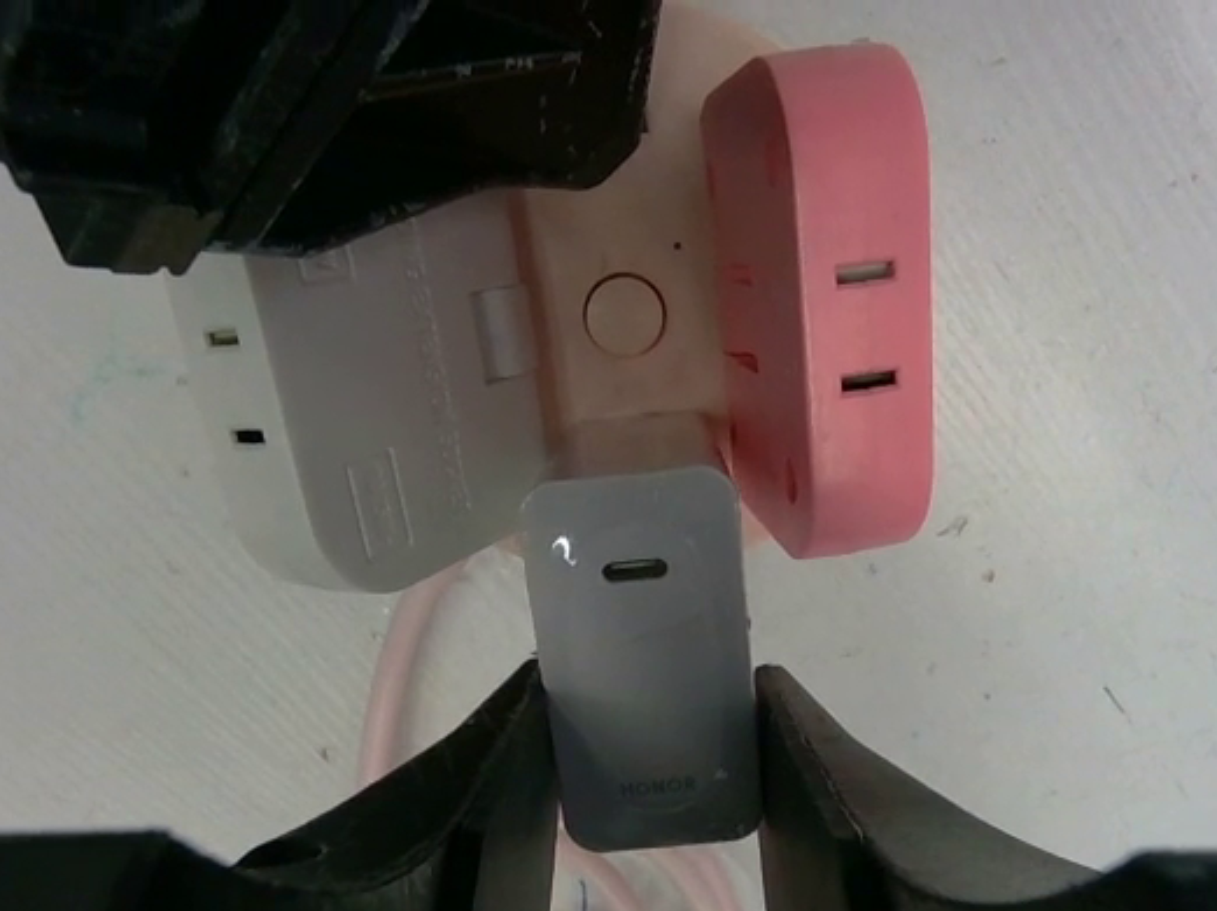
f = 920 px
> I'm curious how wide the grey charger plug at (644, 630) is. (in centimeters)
roughly 2.8 cm
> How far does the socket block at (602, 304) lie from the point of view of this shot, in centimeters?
roughly 18.5 cm
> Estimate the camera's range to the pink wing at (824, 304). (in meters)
roughly 0.110 m
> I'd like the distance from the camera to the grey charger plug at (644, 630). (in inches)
roughly 4.8 in
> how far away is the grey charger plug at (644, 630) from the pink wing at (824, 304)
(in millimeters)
roughly 47 mm
